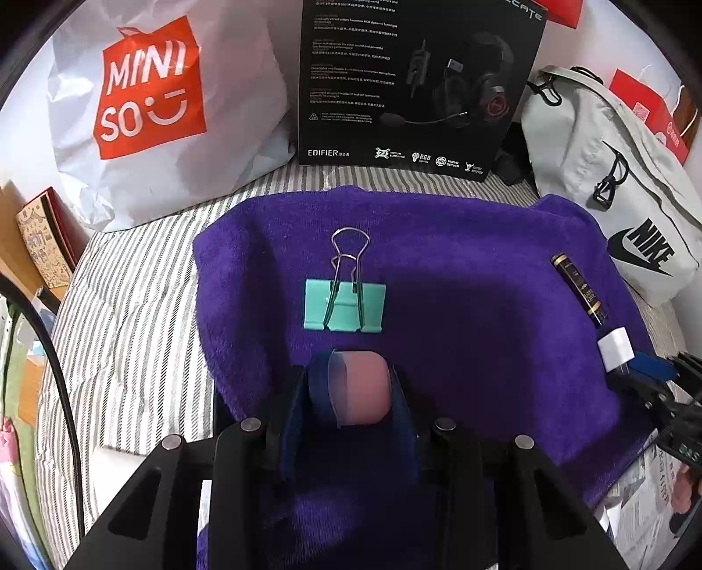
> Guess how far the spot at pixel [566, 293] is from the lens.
~17.9cm
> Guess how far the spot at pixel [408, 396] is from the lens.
~9.1cm
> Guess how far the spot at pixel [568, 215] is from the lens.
~19.2cm
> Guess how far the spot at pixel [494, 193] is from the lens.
~25.5cm
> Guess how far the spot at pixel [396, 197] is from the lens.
~16.3cm
